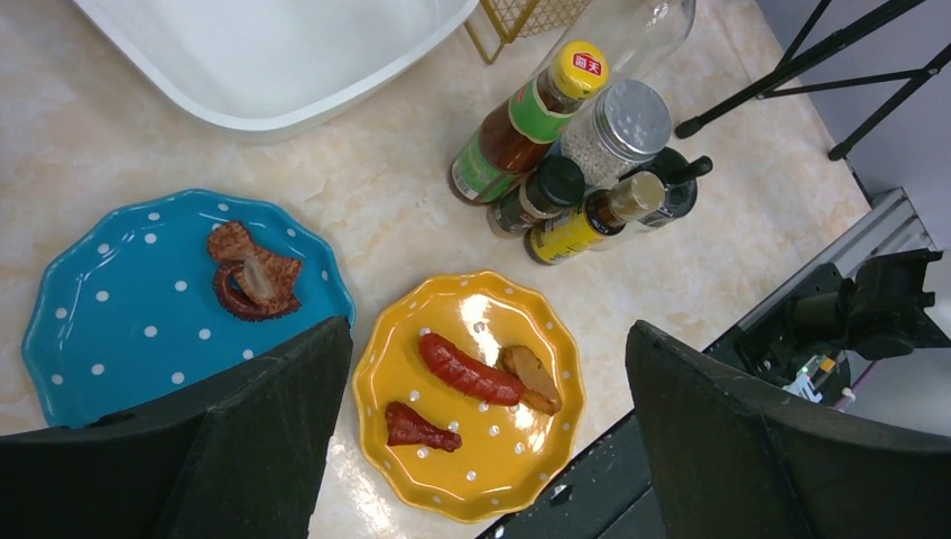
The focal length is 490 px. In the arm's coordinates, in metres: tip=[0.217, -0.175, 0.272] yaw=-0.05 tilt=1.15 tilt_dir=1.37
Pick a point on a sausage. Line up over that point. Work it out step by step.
Sausage: pixel (480, 381)
Going straight down, the gripper lands at: (376, 370)
Offset right in the image ≈ 0.077 m
Offset up in the image ≈ -0.007 m
Image right, in the arm's axes = (cos(yaw), sin(yaw)) = (cos(-0.05), sin(-0.05)) = (0.999, -0.050)
Image up, in the arm's axes = (-sin(yaw), cos(yaw)) = (0.050, 0.999)
Move = offset right × image right + offset up × image up = 0.077 × (0.999, -0.050) + (-0.007) × (0.050, 0.999) = (0.077, -0.011) m
New position = tip + move = (0.217, -0.175) + (0.077, -0.011) = (0.294, -0.186) m
Length of the move = √(0.077² + (-0.011)²) = 0.078 m
Lined up before the move (within 0.02 m)? 0.078 ≥ 0.02, so no
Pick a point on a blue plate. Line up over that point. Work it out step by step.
Blue plate: pixel (134, 334)
Going straight down, the gripper lands at: (376, 370)
Offset right in the image ≈ -0.164 m
Offset up in the image ≈ 0.020 m
Image right, in the arm's axes = (cos(yaw), sin(yaw)) = (cos(-0.05), sin(-0.05)) = (0.999, -0.050)
Image up, in the arm's axes = (-sin(yaw), cos(yaw)) = (0.050, 0.999)
Move = offset right × image right + offset up × image up = -0.164 × (0.999, -0.050) + 0.020 × (0.050, 0.999) = (-0.163, 0.028) m
New position = tip + move = (0.217, -0.175) + (-0.163, 0.028) = (0.054, -0.147) m
Length of the move = √((-0.163)² + 0.028²) = 0.165 m
Lined up before the move (within 0.02 m)? 0.165 ≥ 0.02, so no
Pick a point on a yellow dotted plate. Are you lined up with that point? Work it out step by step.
Yellow dotted plate: pixel (473, 483)
Going straight down, the gripper lands at: (376, 370)
Offset right in the image ≈ 0.083 m
Offset up in the image ≈ -0.087 m
Image right, in the arm's axes = (cos(yaw), sin(yaw)) = (cos(-0.05), sin(-0.05)) = (0.999, -0.050)
Image up, in the arm's axes = (-sin(yaw), cos(yaw)) = (0.050, 0.999)
Move = offset right × image right + offset up × image up = 0.083 × (0.999, -0.050) + (-0.087) × (0.050, 0.999) = (0.079, -0.091) m
New position = tip + move = (0.217, -0.175) + (0.079, -0.091) = (0.296, -0.266) m
Length of the move = √(0.079² + (-0.091)²) = 0.121 m
Lined up (within 0.02 m)? 0.121 ≥ 0.02, so no
